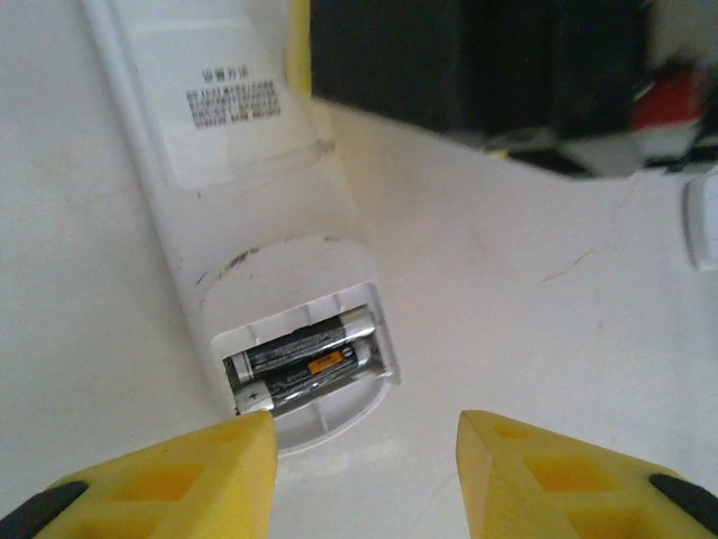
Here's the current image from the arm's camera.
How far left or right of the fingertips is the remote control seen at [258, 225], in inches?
1.1 inches left
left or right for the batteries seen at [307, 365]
left
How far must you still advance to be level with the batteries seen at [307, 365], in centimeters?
3.1 centimeters
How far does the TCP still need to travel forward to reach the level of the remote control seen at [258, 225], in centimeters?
4.2 centimeters
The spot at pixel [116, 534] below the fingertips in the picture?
yes
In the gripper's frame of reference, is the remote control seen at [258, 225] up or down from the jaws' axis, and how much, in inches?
1.2 inches up
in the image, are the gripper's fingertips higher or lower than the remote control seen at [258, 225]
lower
